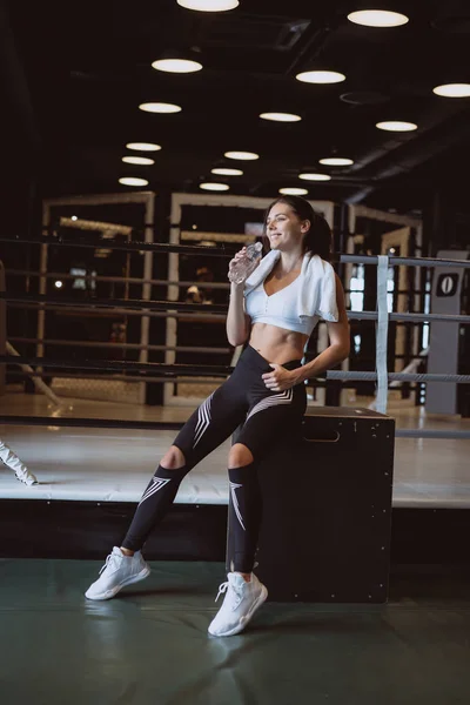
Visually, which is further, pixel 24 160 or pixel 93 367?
pixel 24 160

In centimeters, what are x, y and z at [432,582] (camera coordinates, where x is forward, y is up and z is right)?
(362, -84, 72)

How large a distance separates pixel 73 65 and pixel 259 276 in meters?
4.36

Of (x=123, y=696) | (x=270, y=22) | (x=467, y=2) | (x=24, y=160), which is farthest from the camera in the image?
(x=24, y=160)

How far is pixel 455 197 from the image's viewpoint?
9.95 metres

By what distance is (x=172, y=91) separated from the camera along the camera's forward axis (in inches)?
304

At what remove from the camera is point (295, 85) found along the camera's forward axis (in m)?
7.52

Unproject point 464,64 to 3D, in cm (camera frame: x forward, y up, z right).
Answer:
(635, 185, 147)

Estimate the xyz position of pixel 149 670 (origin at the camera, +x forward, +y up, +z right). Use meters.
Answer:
(2.56, -0.82, -0.22)

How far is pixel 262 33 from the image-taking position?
20.5 feet

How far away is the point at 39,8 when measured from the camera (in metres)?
5.56

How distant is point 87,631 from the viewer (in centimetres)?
286

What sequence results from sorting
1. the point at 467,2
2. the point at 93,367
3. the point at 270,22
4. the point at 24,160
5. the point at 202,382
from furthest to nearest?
the point at 24,160 > the point at 202,382 > the point at 270,22 > the point at 467,2 > the point at 93,367

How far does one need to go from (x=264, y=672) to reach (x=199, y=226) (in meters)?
9.90

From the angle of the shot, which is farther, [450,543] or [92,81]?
[92,81]

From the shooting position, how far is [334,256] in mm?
4039

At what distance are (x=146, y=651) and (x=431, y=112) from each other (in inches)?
239

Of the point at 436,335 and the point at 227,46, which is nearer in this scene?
the point at 227,46

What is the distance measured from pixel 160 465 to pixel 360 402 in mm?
6767

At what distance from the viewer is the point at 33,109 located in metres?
7.94

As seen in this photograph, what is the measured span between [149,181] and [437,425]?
489 cm

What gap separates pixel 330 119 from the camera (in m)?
8.48

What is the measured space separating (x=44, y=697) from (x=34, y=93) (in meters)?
5.71
